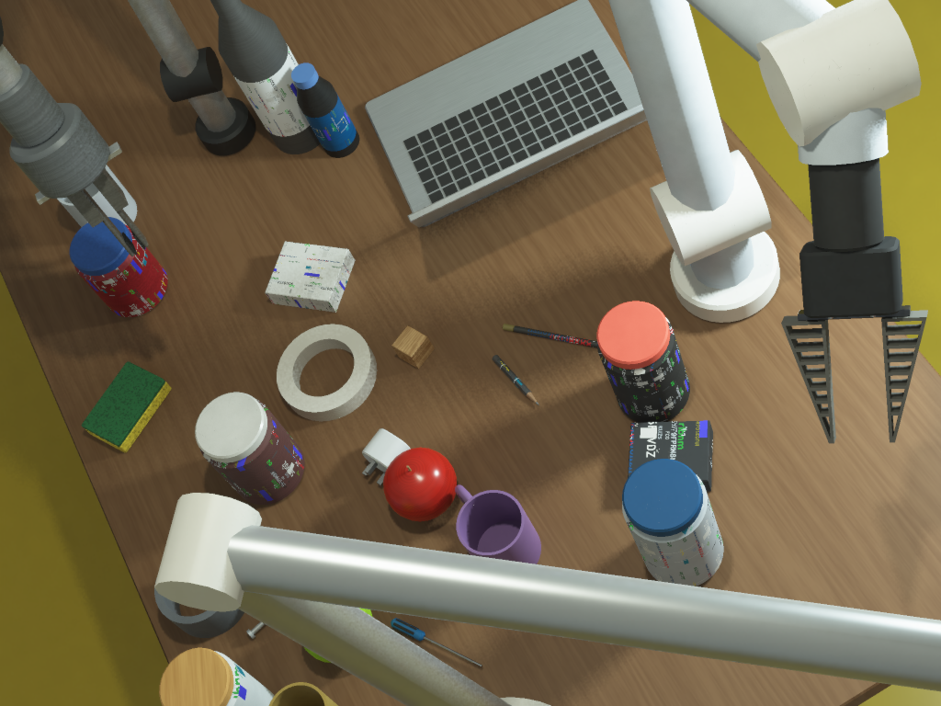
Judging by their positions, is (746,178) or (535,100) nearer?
(746,178)

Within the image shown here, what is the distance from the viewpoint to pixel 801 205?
2.604 meters

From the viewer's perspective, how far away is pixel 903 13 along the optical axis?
8.970ft

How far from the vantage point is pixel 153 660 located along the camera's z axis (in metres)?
2.515

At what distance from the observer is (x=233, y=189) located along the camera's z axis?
2.045 metres

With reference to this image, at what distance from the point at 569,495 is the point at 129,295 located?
0.613m

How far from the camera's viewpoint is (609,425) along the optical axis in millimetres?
1743

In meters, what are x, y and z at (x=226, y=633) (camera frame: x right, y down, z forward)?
(-0.268, 0.308, 1.743)

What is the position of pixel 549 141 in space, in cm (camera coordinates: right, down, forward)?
(9.7, -25.8, 193.4)

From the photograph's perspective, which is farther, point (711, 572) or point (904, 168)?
point (904, 168)

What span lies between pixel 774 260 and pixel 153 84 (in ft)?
3.008

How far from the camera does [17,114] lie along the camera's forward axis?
152.2 centimetres

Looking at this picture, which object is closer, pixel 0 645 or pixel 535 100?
pixel 535 100

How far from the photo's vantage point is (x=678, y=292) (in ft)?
5.790

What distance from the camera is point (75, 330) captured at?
2002 millimetres

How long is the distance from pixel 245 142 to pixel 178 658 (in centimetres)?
75.2

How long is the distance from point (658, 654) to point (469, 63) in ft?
2.679
